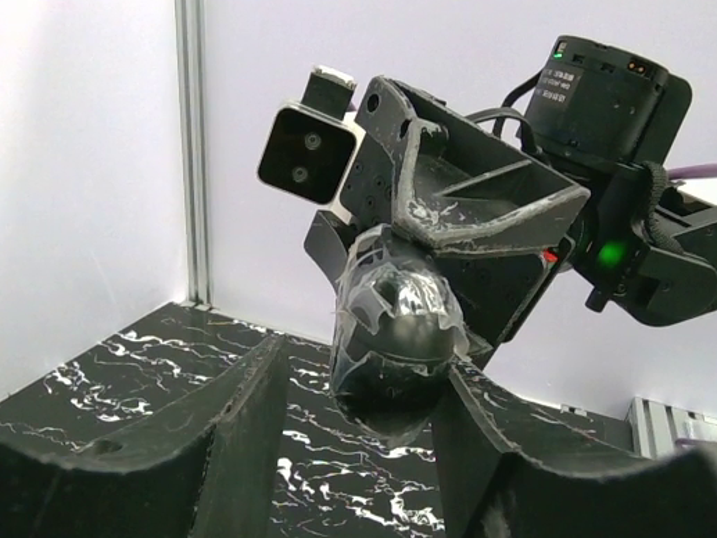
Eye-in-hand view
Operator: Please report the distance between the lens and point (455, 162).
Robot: around 8.3 in
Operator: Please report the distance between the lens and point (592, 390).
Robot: around 30.8 in
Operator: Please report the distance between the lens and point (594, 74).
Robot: around 9.6 in
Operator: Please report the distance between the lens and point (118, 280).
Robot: around 31.7 in
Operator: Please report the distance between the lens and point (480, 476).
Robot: around 3.4 in
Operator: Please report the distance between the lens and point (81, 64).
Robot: around 26.2 in
